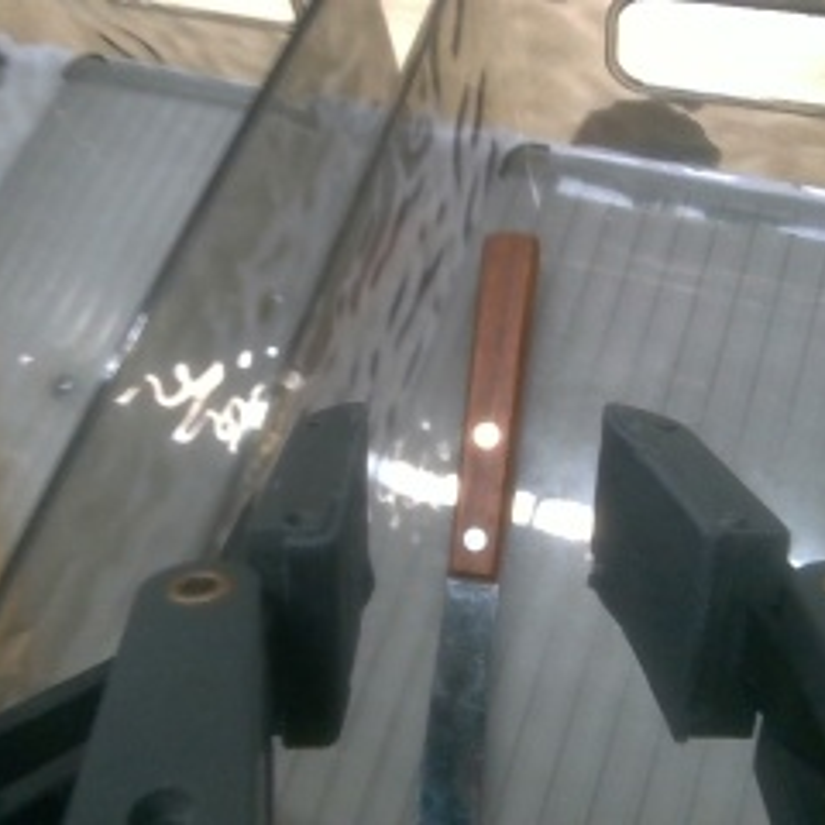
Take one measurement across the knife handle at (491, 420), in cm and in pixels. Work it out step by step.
Physical size ≈ 9.7 cm
Edge pixels: (474, 578), (513, 236)
Size in the image = √((513 − 474)² + (578 − 236)²) = 344 px
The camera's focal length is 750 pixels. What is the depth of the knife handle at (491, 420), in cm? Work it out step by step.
Depth = focal length × physical size ÷ size in the image = 750 × 9.7 ÷ 344 = 21.1 cm
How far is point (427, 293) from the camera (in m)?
0.207
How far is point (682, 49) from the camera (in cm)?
19.1
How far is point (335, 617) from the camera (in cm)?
7.5
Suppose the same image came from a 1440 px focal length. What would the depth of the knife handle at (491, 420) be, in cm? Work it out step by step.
Depth = focal length × physical size ÷ size in the image = 1440 × 9.7 ÷ 344 = 40.6 cm
